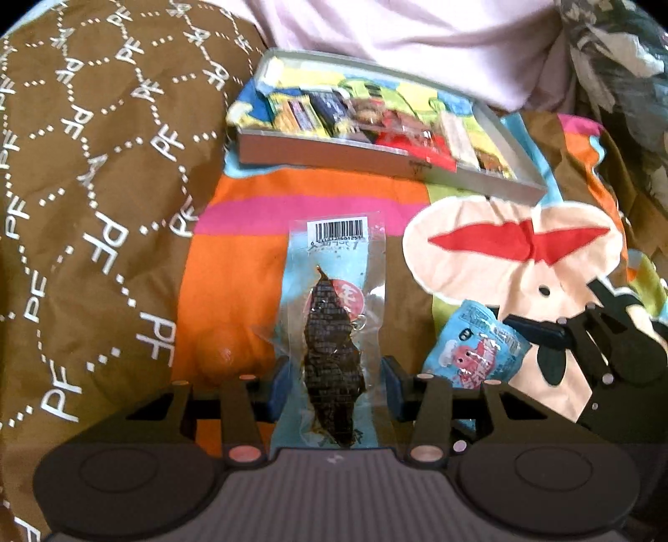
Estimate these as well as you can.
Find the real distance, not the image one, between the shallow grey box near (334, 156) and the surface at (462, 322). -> 6.9 in.
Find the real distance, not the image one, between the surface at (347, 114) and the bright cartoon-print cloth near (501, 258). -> 8.7 in.
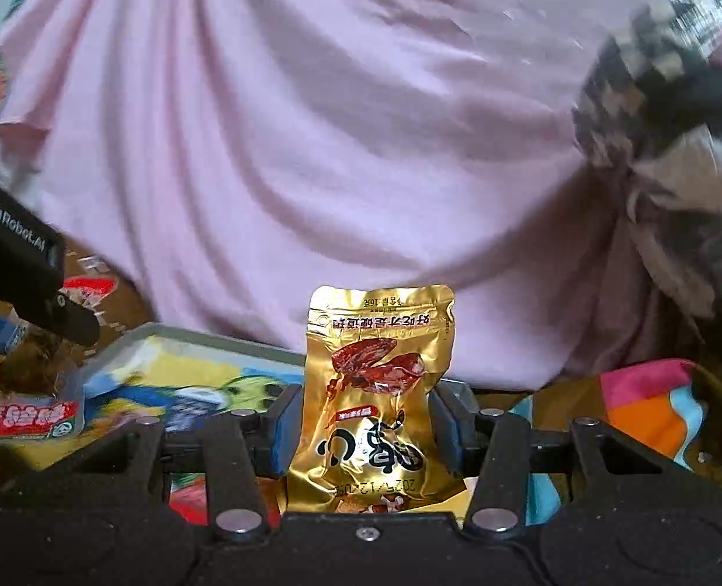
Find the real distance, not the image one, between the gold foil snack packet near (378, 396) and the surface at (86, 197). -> 19.9 in.
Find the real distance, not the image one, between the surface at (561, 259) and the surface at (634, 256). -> 3.8 in.
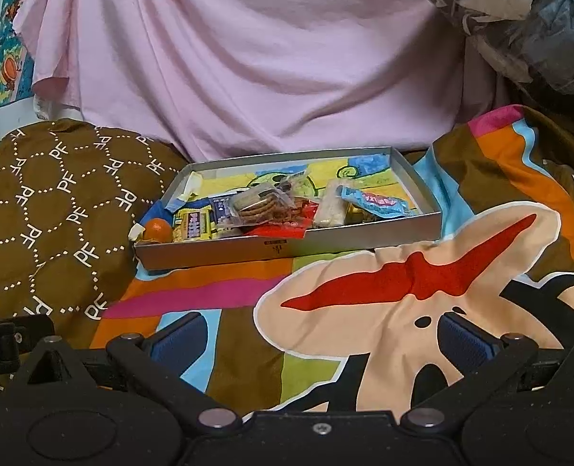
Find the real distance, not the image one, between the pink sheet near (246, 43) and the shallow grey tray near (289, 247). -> 16.3 in.
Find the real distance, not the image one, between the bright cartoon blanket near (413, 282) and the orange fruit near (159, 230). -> 11.0 in.
